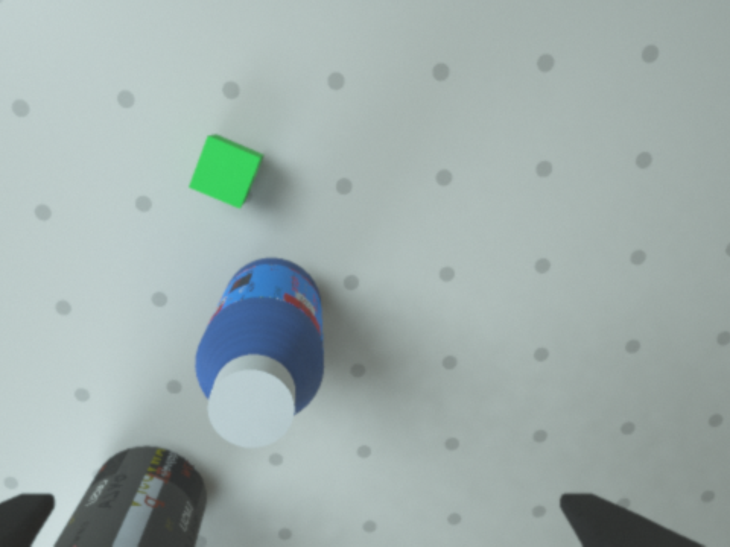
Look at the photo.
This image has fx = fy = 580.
Q: What's the z-distance of pixel (x=450, y=297) from the camera, in m? Leave out the unit.
A: 0.320
Q: What distance separates the block at pixel (x=225, y=170) from the camera, in m? Leave out the unit.
A: 0.266
Q: How far from pixel (x=586, y=73) is the bottle at pixel (x=262, y=351), in m? Leave out the unit.
A: 0.212
Q: What's the camera-distance offset of pixel (x=586, y=73) beyond the bottle at pixel (x=262, y=351), in m? Leave out the unit.
A: 0.084
Q: Say the depth of pixel (x=311, y=211). (in m) Leave out the unit.
A: 0.301
